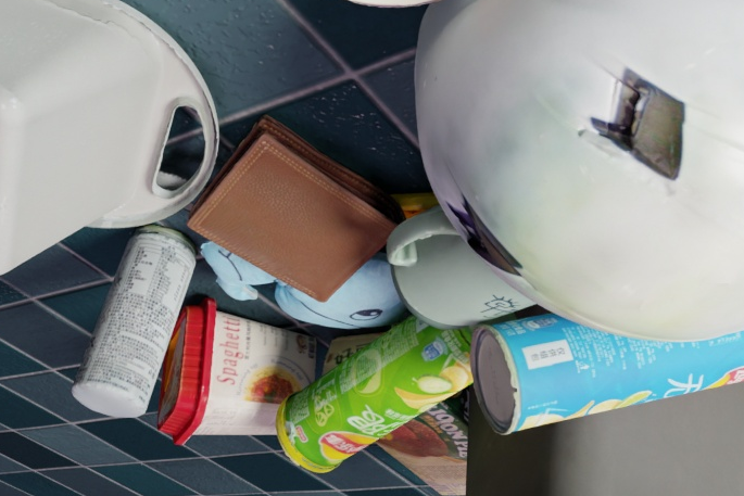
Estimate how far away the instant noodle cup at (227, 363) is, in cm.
90.0
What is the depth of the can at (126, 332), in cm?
78.2
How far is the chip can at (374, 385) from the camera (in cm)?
77.6
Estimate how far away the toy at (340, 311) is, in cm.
77.1
